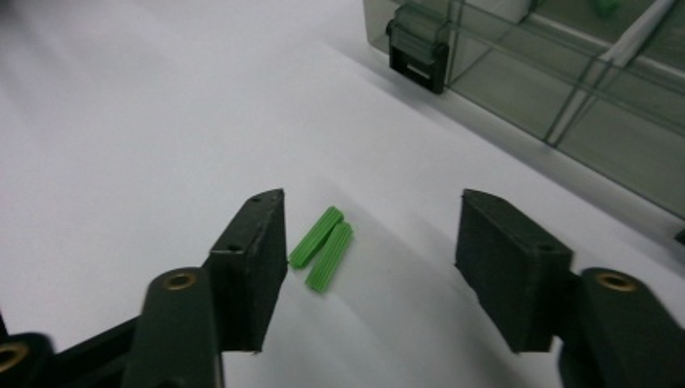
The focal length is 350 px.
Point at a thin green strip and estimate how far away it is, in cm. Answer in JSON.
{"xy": [331, 219], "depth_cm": 12.6}
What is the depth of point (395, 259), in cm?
11.9
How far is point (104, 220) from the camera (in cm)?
14.4
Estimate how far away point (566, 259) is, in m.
0.064
